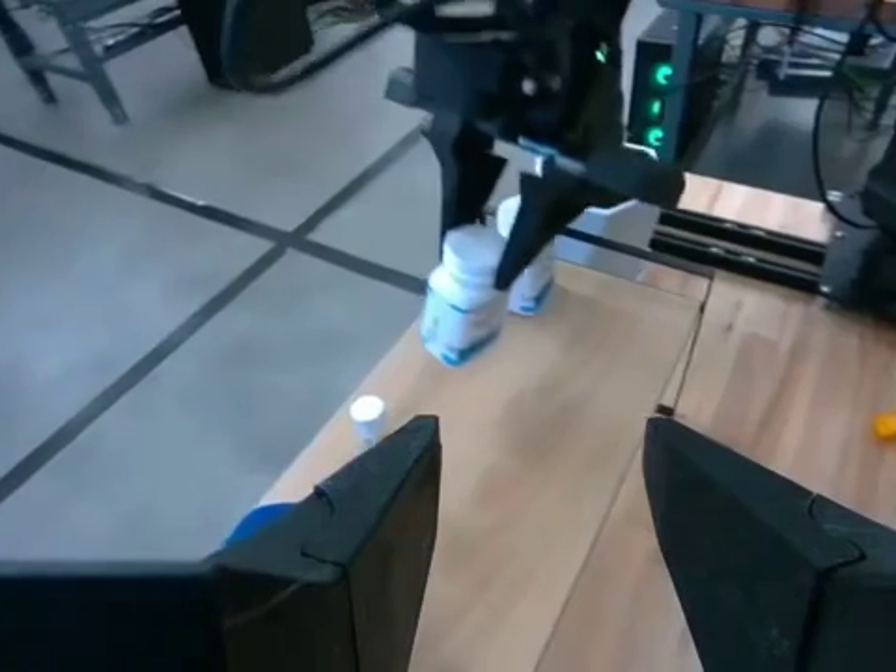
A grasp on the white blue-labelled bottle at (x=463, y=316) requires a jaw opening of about 5.2 centimetres.
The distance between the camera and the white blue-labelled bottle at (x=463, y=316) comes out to 40.6 centimetres.
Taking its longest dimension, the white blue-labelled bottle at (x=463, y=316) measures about 10.3 centimetres.
